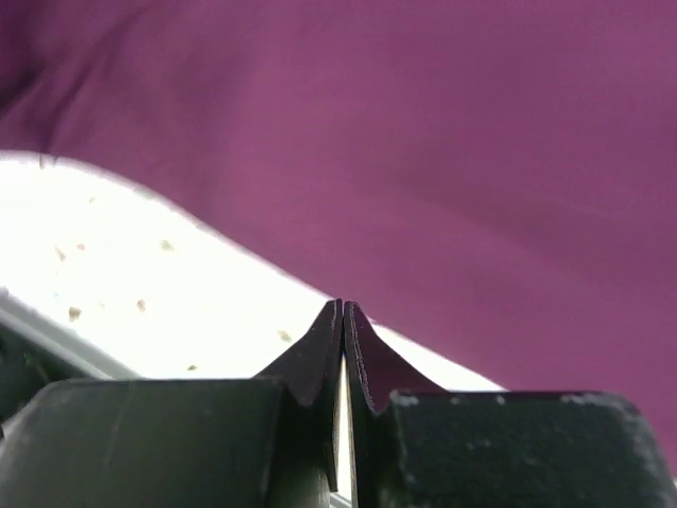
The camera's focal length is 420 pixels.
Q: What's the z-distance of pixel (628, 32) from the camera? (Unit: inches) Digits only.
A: 6.6
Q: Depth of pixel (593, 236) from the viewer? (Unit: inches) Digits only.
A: 8.1
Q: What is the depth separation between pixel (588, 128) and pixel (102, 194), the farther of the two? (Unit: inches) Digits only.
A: 5.2
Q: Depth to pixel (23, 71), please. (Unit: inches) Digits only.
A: 11.5
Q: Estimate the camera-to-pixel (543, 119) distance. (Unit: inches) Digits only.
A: 7.6
